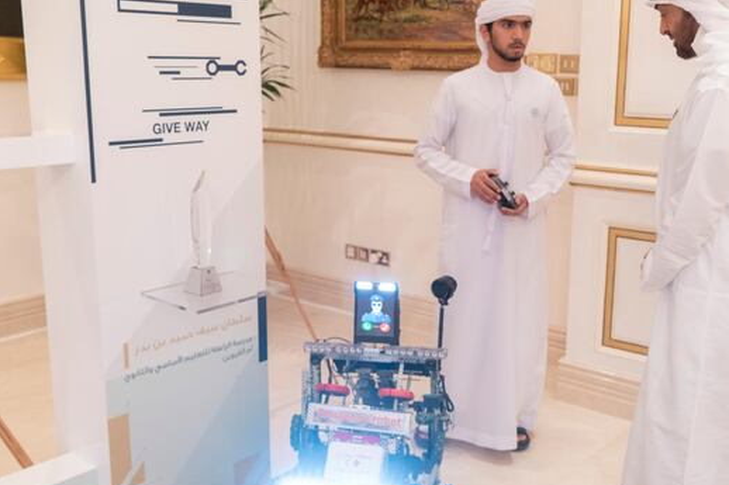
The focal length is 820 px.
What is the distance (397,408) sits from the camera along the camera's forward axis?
236 cm

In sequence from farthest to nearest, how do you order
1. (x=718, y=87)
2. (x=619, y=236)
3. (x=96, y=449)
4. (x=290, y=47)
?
(x=290, y=47)
(x=619, y=236)
(x=96, y=449)
(x=718, y=87)

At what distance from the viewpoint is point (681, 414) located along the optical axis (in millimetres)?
2112

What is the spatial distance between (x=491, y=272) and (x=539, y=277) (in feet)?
0.61

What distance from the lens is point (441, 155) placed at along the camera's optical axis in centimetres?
309

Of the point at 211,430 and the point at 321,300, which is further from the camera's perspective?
the point at 321,300

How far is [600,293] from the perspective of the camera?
3420mm

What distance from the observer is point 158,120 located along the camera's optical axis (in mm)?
2305

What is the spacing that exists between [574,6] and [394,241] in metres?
1.61

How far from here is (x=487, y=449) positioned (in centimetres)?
313

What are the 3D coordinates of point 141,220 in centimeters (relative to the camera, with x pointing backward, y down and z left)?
(-230, -6, 61)

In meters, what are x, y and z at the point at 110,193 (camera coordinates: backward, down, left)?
(-2.23, -0.13, 0.67)

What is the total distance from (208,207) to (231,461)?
2.74ft

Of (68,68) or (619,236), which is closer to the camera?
(68,68)

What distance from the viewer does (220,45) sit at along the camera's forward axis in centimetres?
242

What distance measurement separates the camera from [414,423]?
2339mm

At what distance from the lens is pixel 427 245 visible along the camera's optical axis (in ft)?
14.3

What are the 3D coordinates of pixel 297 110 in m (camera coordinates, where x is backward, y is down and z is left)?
(-4.90, -0.79, 0.39)

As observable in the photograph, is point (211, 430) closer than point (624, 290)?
Yes

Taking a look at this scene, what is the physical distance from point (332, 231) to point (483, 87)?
79.1 inches

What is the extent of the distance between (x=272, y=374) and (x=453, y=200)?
1401 millimetres

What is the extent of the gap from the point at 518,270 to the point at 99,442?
1533 millimetres

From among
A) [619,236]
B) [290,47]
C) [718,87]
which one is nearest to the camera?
[718,87]
